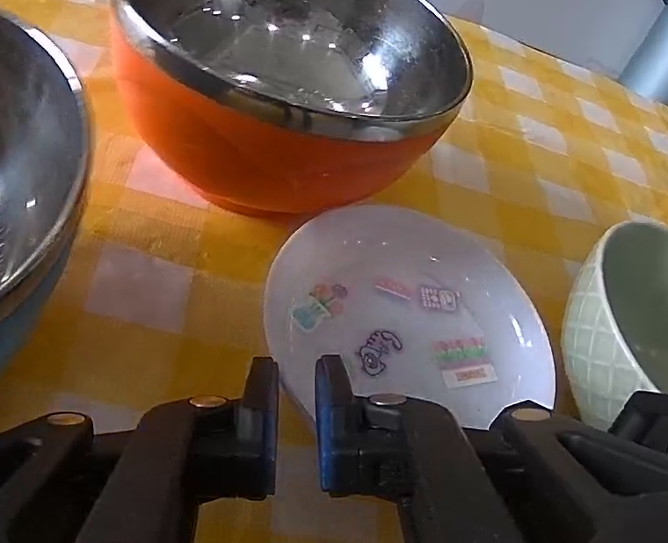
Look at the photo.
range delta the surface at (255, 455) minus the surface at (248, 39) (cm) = -14.4
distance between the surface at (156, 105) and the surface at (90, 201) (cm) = 5.3
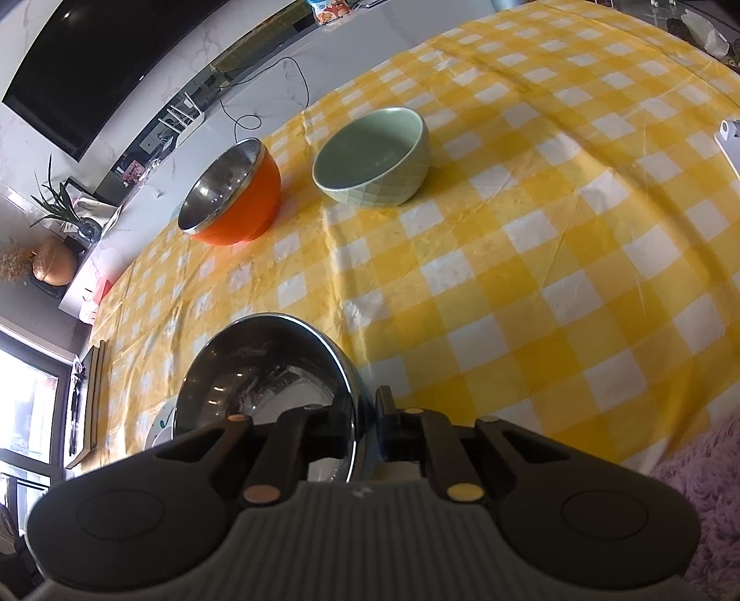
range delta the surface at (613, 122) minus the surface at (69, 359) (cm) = -170.7
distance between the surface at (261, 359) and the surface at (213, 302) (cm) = 21.2
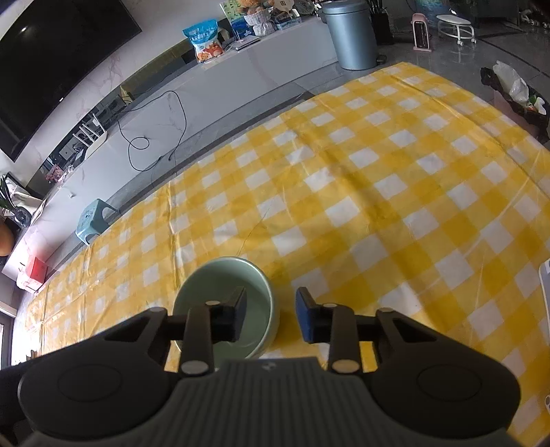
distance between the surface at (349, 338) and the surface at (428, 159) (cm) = 28.3
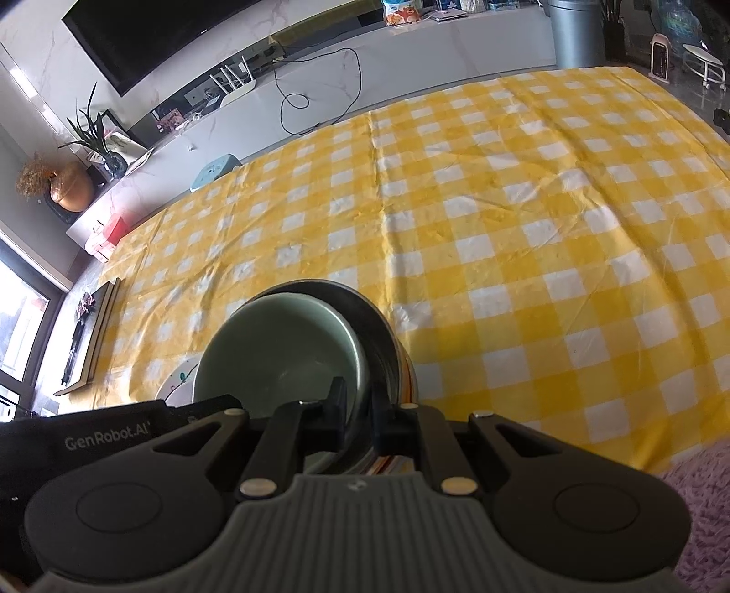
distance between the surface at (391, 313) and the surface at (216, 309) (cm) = 21.8
